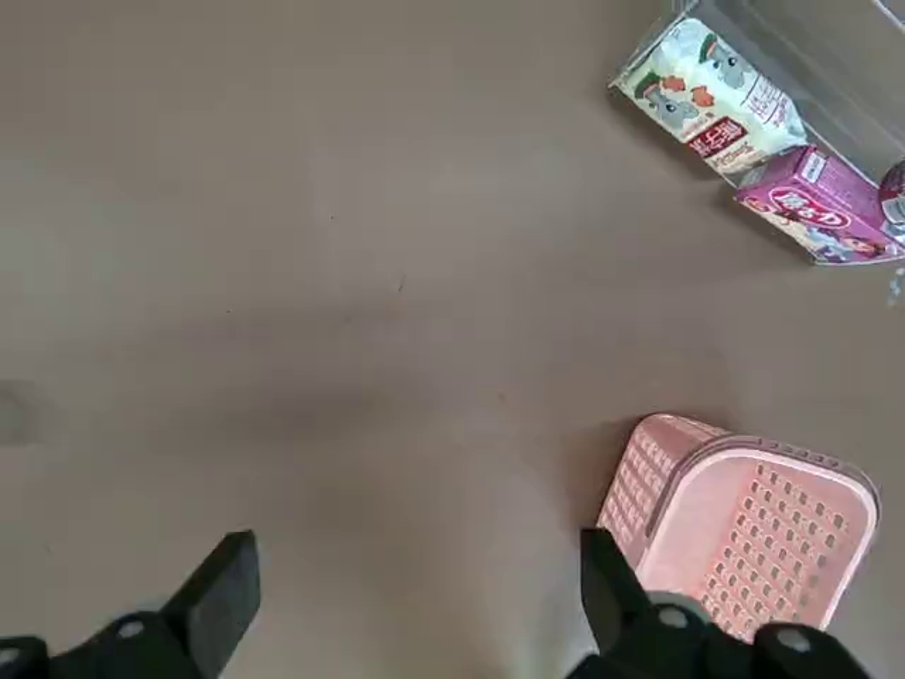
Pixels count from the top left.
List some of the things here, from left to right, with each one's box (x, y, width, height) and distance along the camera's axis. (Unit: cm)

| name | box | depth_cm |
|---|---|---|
| clear plastic bin | [614, 0, 291, 184] | 49.0 |
| white snack bag | [619, 18, 188, 156] | 48.4 |
| purple snack box | [737, 146, 168, 119] | 50.0 |

